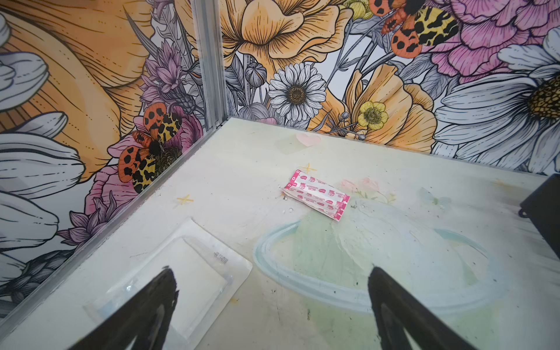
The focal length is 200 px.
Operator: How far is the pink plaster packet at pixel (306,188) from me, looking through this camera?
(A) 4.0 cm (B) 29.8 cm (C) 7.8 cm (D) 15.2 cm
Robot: B
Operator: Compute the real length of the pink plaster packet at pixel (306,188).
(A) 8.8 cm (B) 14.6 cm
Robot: A
